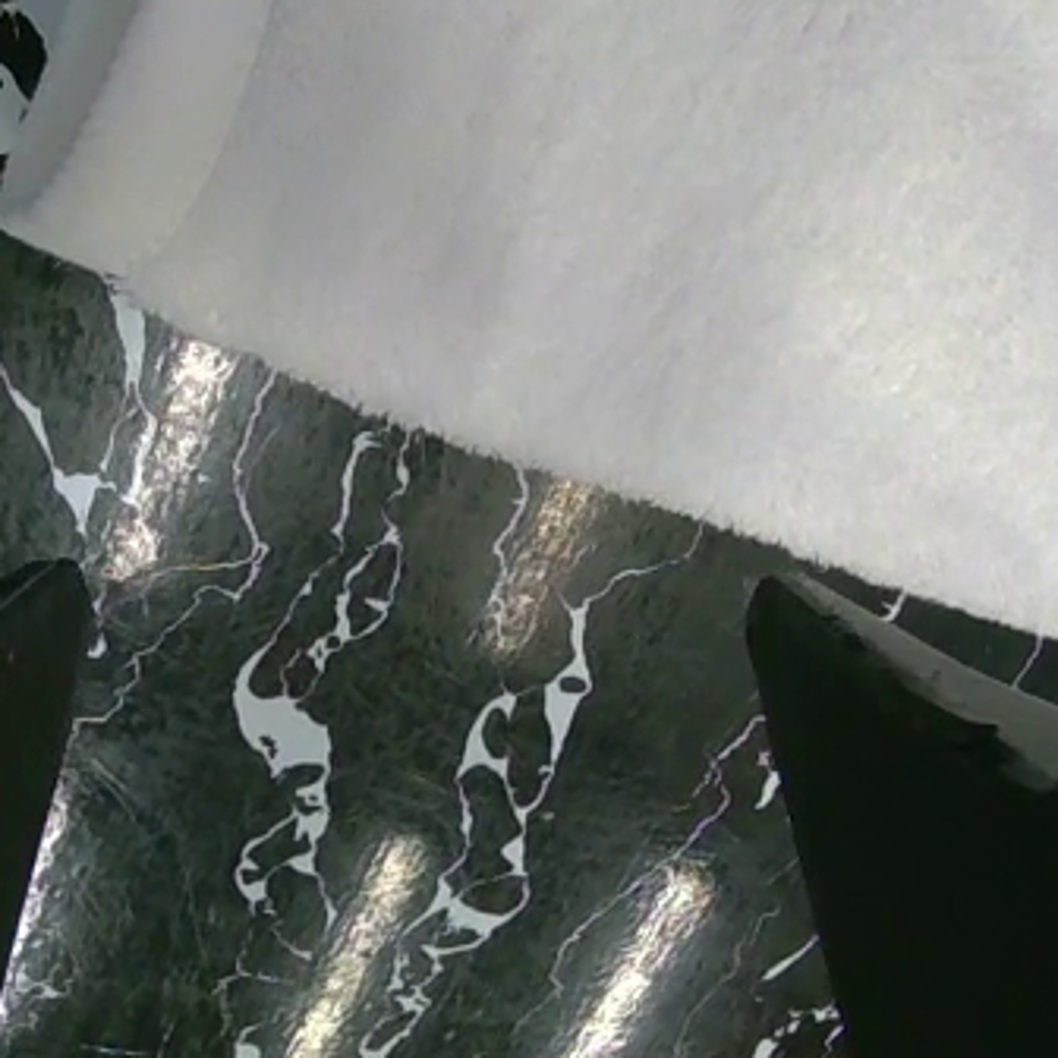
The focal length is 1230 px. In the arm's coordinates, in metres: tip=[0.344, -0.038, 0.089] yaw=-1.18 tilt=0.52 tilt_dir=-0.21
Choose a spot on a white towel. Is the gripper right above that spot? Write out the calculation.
White towel: pixel (839, 118)
Going straight down, the gripper lands at: (286, 368)
Offset right in the picture ≈ 0.091 m
Offset up in the picture ≈ 0.043 m
Picture right, in the arm's axes = (cos(yaw), sin(yaw)) = (cos(-1.18), sin(-1.18)) = (0.381, -0.925)
Picture up, in the arm's axes = (-sin(yaw), cos(yaw)) = (0.925, 0.381)
Move = offset right × picture right + offset up × picture up = 0.091 × (0.381, -0.925) + 0.043 × (0.925, 0.381) = (0.074, -0.068) m
New position = tip + move = (0.344, -0.038) + (0.074, -0.068) = (0.418, -0.106) m
Distance to move = √(0.074² + (-0.068)²) = 0.100 m
Lined up (within 0.02 m)? 0.100 ≥ 0.02, so no
